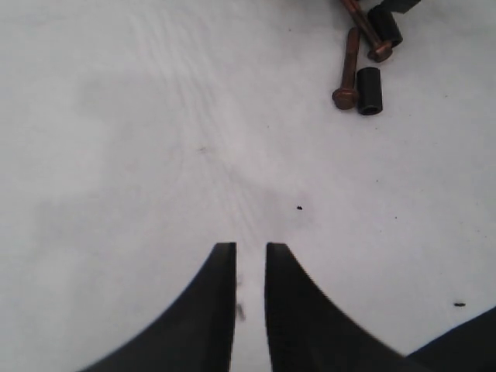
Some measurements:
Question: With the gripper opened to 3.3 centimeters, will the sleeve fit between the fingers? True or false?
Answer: True.

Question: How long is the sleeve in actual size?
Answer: Around 3.8 centimeters.

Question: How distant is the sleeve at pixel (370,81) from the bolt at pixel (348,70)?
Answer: Around 2.1 centimeters.

